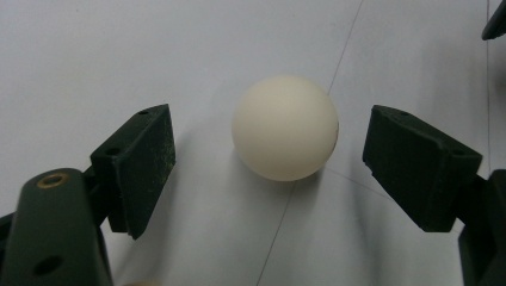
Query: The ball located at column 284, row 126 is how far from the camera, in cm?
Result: Depth: 8.1 centimeters.
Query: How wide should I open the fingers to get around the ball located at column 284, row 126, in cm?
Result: 3.6 centimeters
